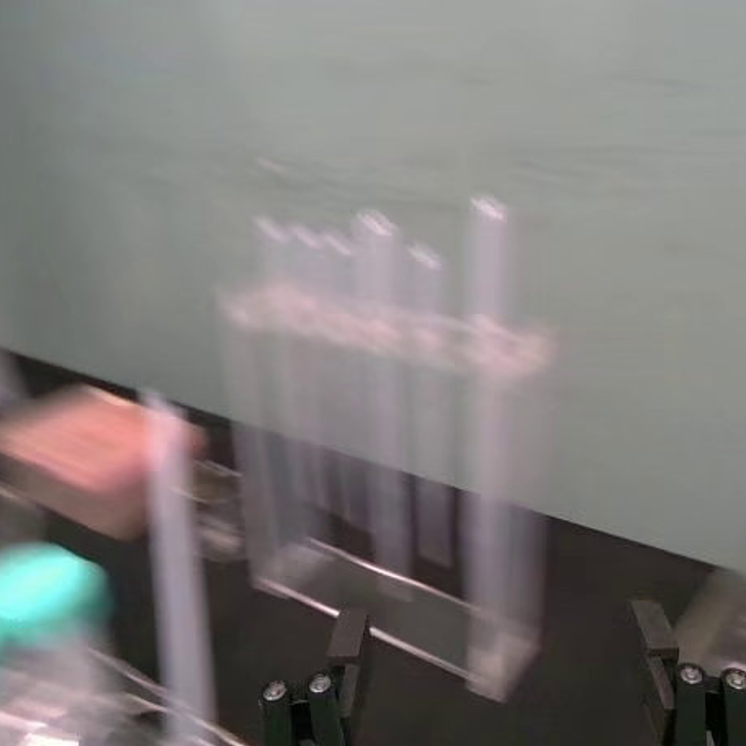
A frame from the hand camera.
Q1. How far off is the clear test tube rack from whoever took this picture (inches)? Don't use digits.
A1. twelve inches

